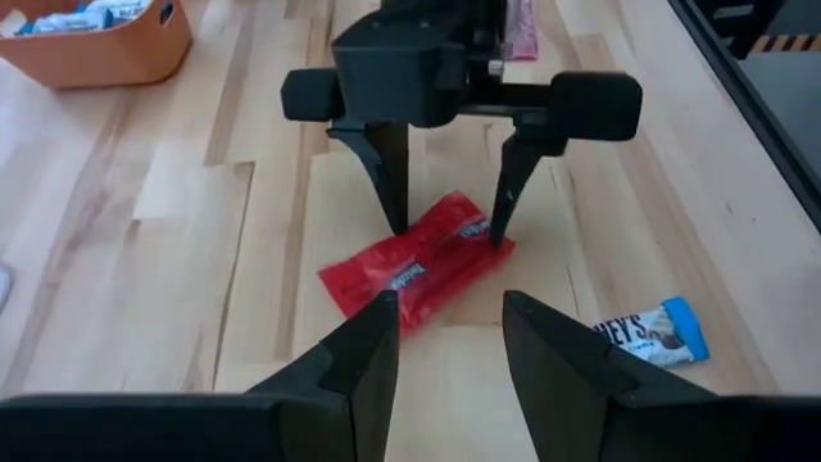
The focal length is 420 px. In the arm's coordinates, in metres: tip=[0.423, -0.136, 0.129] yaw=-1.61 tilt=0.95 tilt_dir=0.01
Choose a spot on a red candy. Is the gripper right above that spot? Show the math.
Red candy: at (417, 262)
Spot straight below the gripper: (450, 409)
Gap right in the picture ≈ -0.016 m
Gap up in the picture ≈ 0.082 m
Picture right, in the arm's axes = (cos(yaw), sin(yaw)) = (cos(-1.61), sin(-1.61)) = (-0.039, -0.999)
Picture up, in the arm's axes = (-sin(yaw), cos(yaw)) = (0.999, -0.039)
Move = gap right * picture right + gap up * picture up = -0.016 * (-0.039, -0.999) + 0.082 * (0.999, -0.039) = (0.083, 0.013) m
Goal = tip + move = (0.423, -0.136) + (0.083, 0.013) = (0.506, -0.123) m
Length of the move = sqrt(0.083^2 + 0.013^2) = 0.084 m
Lined up (within 0.02 m)? 0.084 >= 0.02, so no
